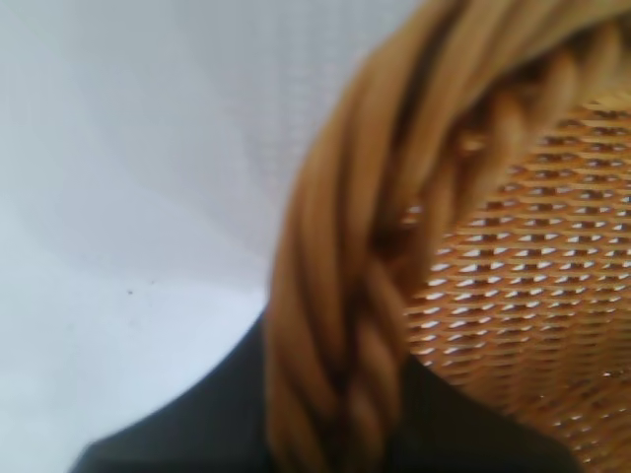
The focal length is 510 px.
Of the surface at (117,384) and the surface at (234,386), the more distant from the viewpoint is the surface at (117,384).
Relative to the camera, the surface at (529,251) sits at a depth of 19 centimeters.
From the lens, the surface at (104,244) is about 19 centimeters away.
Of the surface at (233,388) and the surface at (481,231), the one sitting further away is the surface at (481,231).
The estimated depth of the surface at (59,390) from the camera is 20 centimeters.
